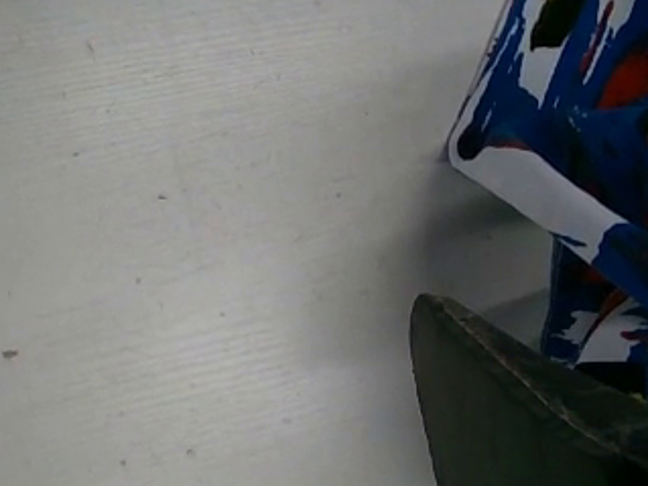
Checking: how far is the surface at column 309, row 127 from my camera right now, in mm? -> That's 419mm.
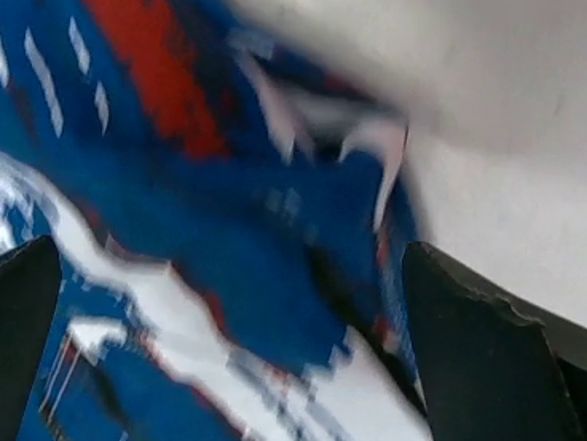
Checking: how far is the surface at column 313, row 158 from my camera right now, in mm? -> That's 180mm.
